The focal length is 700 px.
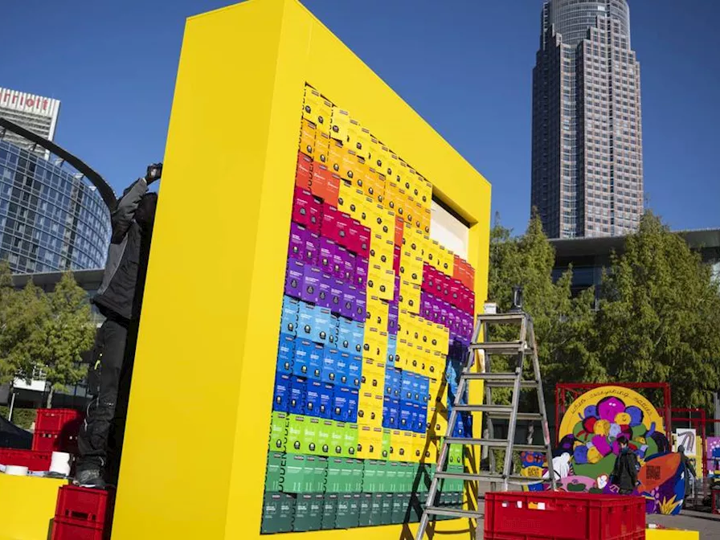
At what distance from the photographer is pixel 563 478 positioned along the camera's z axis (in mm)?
16486

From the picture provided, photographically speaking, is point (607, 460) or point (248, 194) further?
point (607, 460)

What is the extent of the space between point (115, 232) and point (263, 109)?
1.86m

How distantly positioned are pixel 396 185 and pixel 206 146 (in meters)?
2.55

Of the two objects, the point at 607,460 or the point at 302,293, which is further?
the point at 607,460

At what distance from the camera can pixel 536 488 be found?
56.1 ft

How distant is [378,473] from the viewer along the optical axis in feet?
22.7

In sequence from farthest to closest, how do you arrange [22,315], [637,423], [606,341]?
[22,315] → [606,341] → [637,423]

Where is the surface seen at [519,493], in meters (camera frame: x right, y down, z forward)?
(1.30, 1.82, 5.65)

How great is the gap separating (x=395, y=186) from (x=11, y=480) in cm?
462

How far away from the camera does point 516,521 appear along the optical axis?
5543 millimetres

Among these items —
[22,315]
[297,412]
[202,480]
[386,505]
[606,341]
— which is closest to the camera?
[202,480]

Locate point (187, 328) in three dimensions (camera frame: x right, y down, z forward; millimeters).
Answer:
(-1292, 437, 5266)

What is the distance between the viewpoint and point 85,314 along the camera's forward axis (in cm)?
3886

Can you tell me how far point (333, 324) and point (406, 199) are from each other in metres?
2.05

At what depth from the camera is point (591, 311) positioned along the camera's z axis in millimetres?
29669

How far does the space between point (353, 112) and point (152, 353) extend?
9.94ft

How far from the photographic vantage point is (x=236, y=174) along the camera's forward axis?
5.41 m

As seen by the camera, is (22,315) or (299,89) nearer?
(299,89)

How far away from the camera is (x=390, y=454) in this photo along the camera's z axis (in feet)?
23.6

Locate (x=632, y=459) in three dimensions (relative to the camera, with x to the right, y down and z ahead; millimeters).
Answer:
(5753, 3989, 14582)

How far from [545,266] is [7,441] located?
2483cm

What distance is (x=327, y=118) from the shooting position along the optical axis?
6.34 meters
